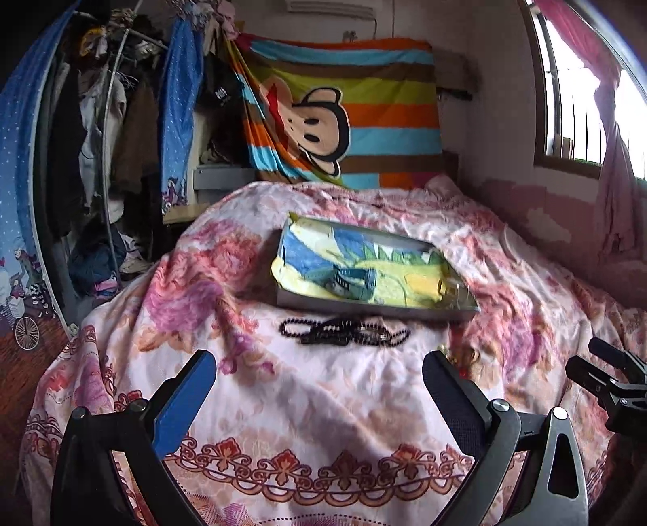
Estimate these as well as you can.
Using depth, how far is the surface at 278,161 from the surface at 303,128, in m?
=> 0.400
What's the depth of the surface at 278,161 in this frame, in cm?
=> 129.5
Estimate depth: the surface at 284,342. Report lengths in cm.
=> 29.3
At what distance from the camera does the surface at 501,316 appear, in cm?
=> 36.3
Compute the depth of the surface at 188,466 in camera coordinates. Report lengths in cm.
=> 13.8
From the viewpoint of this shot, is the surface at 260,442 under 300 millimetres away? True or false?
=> true
